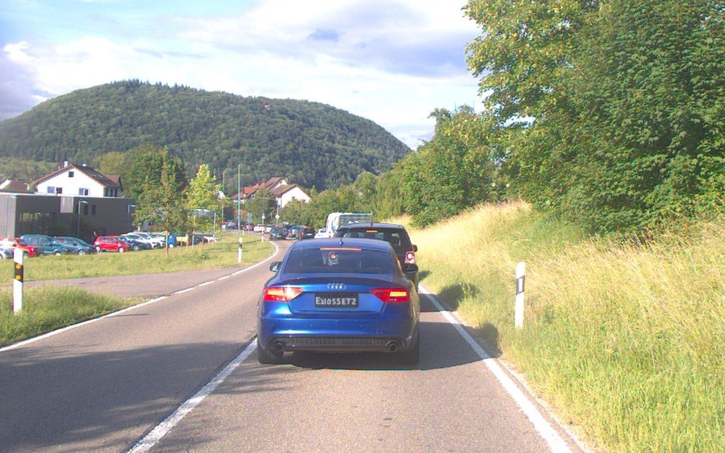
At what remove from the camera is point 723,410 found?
19.9 ft

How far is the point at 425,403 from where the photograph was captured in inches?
303

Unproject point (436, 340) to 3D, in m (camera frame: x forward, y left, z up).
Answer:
(12.26, -1.04, -1.52)

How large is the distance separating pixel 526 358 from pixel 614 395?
3.18m

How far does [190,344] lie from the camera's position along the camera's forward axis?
11.6m

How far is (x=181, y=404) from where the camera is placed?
775 cm

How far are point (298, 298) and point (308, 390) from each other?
1.14 meters

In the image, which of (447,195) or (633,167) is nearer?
(633,167)

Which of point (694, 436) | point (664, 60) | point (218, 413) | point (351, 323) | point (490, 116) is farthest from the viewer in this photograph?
point (490, 116)

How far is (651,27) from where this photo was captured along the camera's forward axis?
19.3 meters

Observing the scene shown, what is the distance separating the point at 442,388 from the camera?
856cm

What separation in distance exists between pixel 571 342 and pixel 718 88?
11392 mm

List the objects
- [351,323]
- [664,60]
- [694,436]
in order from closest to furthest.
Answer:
[694,436]
[351,323]
[664,60]

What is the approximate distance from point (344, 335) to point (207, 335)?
166 inches

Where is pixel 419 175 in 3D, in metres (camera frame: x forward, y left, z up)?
(66.75, -4.33, 3.67)

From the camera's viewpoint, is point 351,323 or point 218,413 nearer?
point 218,413

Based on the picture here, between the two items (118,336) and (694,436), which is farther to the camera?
(118,336)

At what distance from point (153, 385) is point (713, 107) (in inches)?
587

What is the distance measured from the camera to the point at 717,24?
64.5 ft

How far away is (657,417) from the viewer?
6.26m

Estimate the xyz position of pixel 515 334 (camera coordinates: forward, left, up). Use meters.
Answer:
(11.62, -2.04, -1.37)

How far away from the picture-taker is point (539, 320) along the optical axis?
42.7ft

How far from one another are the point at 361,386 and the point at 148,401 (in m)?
2.05
